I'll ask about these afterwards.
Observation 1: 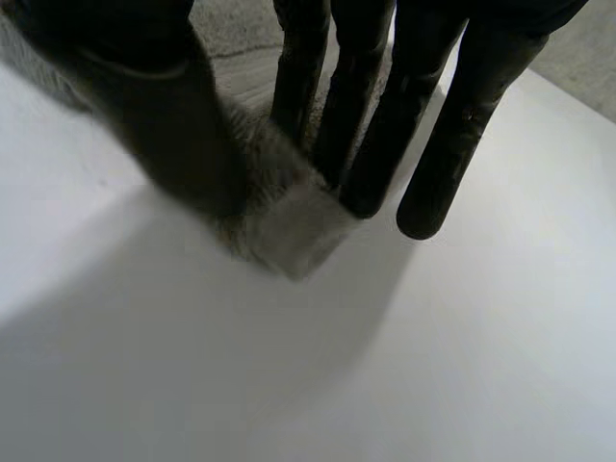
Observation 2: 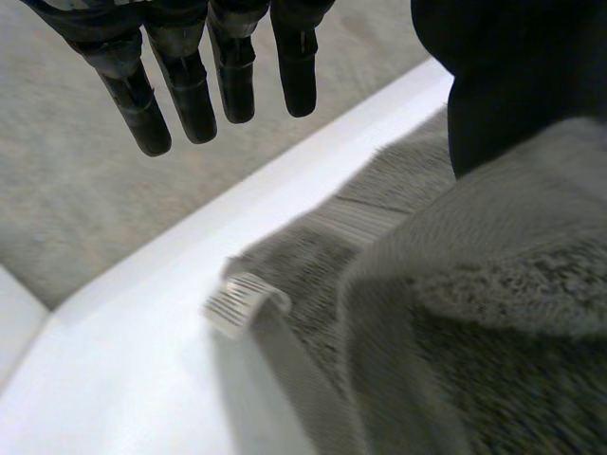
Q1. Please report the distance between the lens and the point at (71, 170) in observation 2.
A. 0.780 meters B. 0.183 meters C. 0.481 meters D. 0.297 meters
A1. C

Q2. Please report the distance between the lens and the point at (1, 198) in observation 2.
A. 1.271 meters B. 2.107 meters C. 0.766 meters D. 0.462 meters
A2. D

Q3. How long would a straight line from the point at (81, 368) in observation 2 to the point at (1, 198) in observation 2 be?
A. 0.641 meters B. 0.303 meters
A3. B

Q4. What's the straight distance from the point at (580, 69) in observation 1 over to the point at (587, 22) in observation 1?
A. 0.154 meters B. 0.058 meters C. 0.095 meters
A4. B

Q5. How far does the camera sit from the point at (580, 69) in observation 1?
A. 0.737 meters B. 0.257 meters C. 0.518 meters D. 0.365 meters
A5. C

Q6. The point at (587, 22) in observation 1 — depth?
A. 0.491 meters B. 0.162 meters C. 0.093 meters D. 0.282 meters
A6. A

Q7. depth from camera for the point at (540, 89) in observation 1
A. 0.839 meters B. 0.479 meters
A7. B

